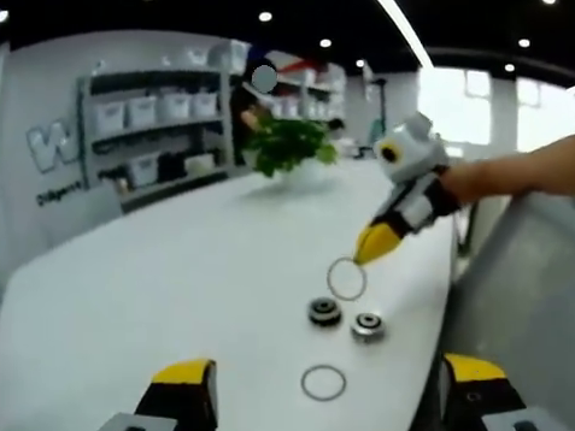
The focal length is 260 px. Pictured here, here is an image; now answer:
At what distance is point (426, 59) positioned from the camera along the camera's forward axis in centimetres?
362.2

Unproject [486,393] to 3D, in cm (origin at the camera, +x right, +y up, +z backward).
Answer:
(6.9, -6.2, -5.3)

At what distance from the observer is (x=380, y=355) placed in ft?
0.765

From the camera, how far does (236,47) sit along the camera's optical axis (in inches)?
96.92

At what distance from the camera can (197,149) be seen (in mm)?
2877

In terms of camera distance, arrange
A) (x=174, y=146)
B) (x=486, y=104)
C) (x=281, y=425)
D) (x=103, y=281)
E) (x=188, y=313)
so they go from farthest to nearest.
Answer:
(x=486, y=104) > (x=174, y=146) > (x=103, y=281) > (x=188, y=313) > (x=281, y=425)

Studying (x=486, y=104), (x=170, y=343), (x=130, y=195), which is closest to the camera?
(x=170, y=343)

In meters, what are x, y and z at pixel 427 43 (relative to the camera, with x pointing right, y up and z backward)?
(2.287, 3.158, -3.303)

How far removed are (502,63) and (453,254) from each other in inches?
211.30

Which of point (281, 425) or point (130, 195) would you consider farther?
point (130, 195)

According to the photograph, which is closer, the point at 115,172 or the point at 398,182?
the point at 398,182

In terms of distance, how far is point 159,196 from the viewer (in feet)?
8.427

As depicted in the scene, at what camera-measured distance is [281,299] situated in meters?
0.356

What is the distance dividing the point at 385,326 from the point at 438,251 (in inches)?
9.81

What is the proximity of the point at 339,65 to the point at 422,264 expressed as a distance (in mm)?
5142

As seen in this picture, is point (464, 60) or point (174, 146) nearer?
point (174, 146)

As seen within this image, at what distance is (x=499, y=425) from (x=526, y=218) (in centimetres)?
30.0

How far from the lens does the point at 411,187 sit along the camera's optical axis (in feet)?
0.935

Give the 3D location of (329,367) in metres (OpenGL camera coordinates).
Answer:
(0.040, -0.157, -0.230)

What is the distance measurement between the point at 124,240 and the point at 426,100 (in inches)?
210.02

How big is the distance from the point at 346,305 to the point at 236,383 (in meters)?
0.180

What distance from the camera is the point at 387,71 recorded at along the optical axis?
4561 millimetres

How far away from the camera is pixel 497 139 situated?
11.376 ft
